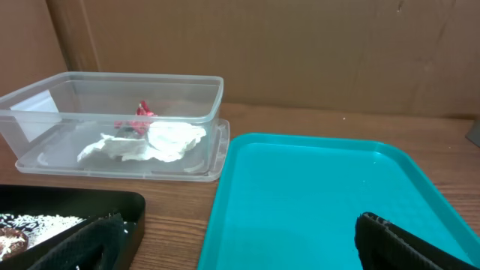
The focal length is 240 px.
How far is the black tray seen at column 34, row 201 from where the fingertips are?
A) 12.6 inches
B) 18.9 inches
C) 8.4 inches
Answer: A)
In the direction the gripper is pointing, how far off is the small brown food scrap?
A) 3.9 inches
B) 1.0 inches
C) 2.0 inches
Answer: A)
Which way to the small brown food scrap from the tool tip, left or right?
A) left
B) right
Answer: A)
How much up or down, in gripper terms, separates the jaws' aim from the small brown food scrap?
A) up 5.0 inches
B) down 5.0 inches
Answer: B)
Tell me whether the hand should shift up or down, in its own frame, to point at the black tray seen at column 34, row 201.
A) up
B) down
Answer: B)
